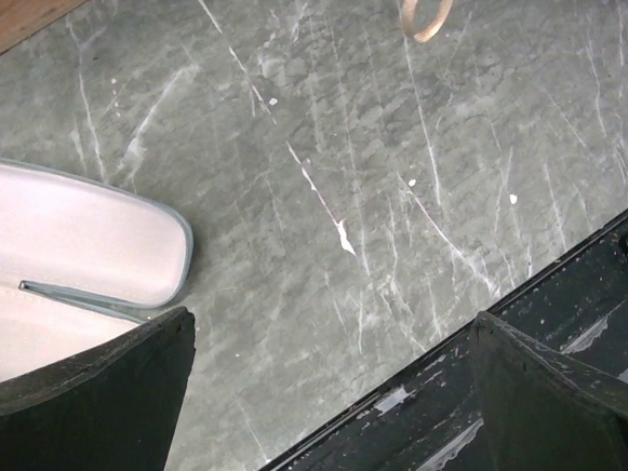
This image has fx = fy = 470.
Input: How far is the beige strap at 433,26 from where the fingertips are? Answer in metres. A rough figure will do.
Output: 0.41 meters
